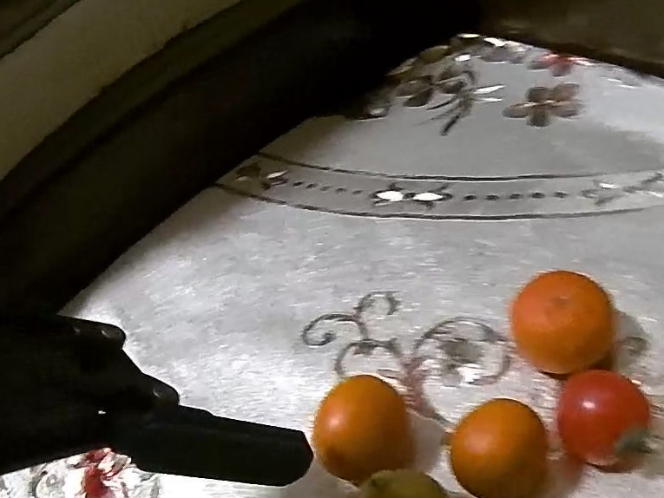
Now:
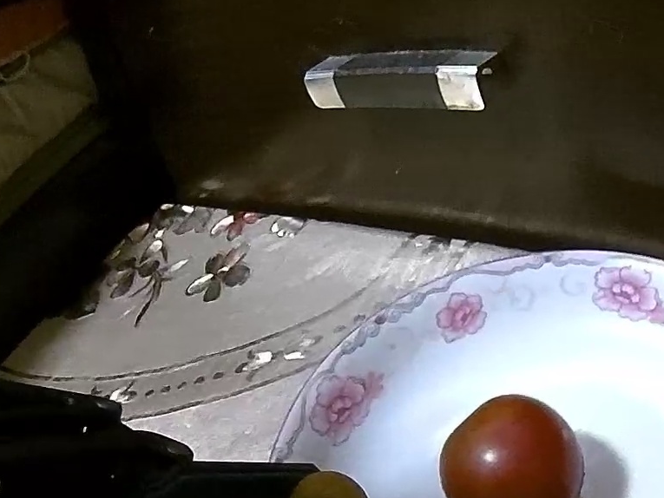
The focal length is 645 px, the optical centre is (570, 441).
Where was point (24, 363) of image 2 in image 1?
[294, 151]
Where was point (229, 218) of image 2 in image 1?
[551, 57]
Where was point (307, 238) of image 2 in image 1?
[647, 92]
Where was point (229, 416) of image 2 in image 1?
[579, 235]
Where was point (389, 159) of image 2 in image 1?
out of view
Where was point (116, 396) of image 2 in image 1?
[425, 195]
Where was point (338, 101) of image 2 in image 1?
out of view
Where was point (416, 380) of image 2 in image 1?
out of view
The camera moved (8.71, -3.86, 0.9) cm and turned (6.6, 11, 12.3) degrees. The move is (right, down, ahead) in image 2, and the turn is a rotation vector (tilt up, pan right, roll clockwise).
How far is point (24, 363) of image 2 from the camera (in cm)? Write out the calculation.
Match in image 1: (294, 151)
Lens distortion: too large to triangulate
Depth by eye ≈ 28.9 cm
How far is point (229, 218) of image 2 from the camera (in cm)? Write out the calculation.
Match in image 1: (551, 57)
Lens distortion: too large to triangulate
Depth by eye ≈ 34.1 cm
